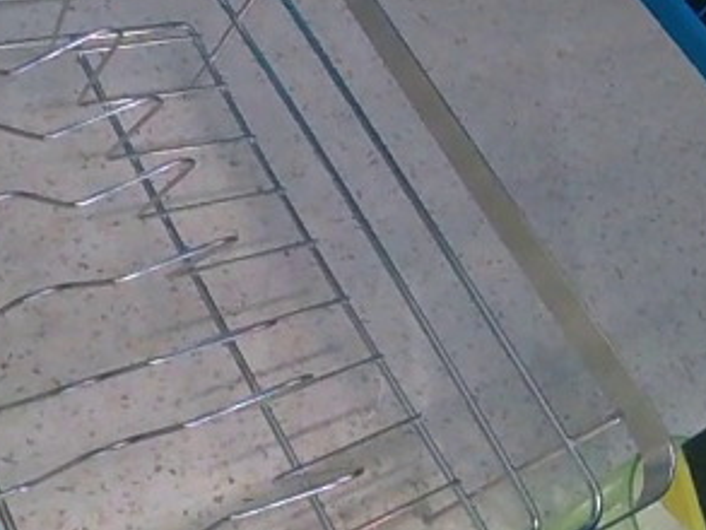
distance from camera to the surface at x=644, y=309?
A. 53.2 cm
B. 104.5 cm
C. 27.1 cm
A.

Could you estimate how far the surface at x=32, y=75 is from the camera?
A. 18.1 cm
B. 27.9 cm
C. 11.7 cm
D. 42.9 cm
D.

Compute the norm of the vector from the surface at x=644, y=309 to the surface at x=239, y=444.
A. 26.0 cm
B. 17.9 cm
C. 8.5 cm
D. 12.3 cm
A.

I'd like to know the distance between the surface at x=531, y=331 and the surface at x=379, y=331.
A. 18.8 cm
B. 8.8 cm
B.

